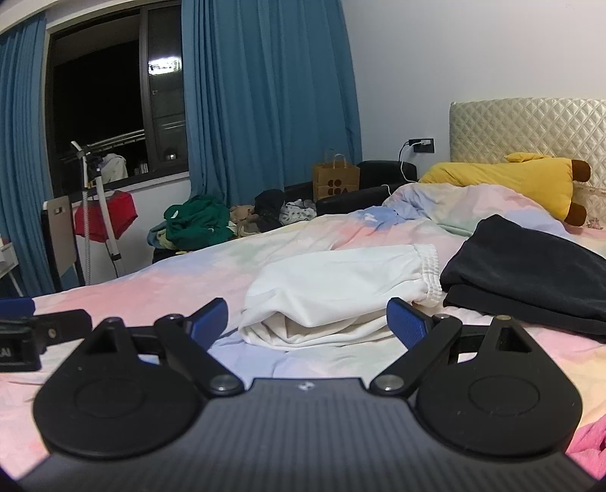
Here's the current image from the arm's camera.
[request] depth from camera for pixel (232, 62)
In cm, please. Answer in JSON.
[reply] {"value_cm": 152.3}
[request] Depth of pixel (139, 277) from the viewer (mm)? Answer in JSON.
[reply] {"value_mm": 651}
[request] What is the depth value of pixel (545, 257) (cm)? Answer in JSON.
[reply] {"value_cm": 37.1}
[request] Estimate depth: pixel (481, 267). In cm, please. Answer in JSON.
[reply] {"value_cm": 43.5}
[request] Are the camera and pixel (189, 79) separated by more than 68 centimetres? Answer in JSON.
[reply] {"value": true}
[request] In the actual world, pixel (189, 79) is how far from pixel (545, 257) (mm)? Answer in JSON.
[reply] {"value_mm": 1881}
